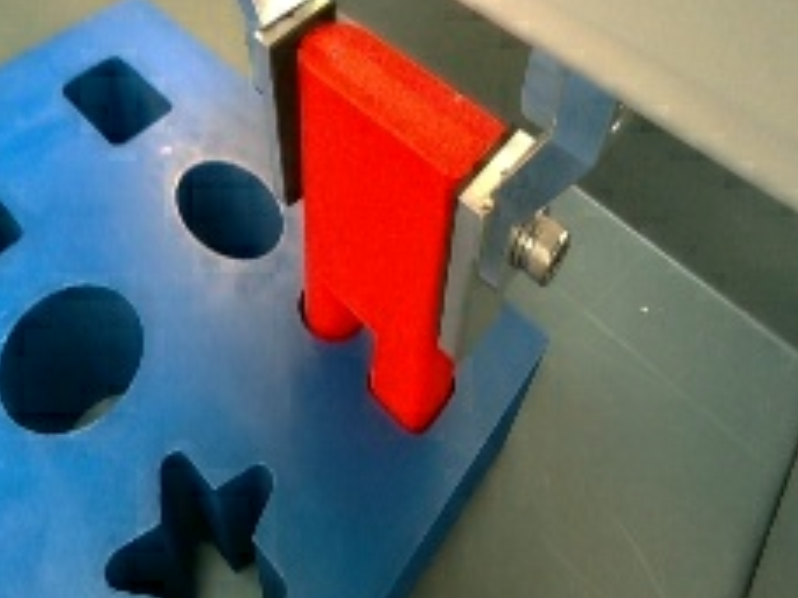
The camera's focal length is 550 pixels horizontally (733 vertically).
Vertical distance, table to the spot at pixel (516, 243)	11.7 centimetres
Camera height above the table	19.4 centimetres
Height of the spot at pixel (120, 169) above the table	5.1 centimetres
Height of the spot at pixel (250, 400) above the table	5.0 centimetres
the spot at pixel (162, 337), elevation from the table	5.1 centimetres
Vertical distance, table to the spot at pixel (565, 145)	13.5 centimetres
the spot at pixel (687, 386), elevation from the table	0.0 centimetres
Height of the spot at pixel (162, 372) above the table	5.1 centimetres
